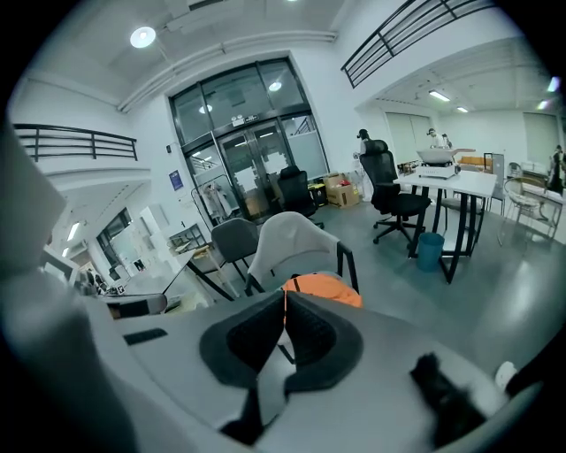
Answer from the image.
Input: is pixel (315, 264) further away than 9 feet from cam
(Y/N)
Output: N.
Input: Camera-to-pixel (348, 157) range? No need to be exact.
Output: Approximately 10 feet.
Input: Between pixel (225, 116) and pixel (369, 287), which is at greater depth?
Output: pixel (225, 116)
Input: How far does pixel (260, 226) lie from the point of view of this shot? No need to be exact.
Output: The camera is 11 feet from pixel (260, 226).
Input: What's the z-distance of pixel (276, 185) from the camera? No need to be exact.
Output: It's 11 feet away.
Input: Check whether the distance from the camera to pixel (202, 268) is below 3 feet. (Y/N)
Output: N.
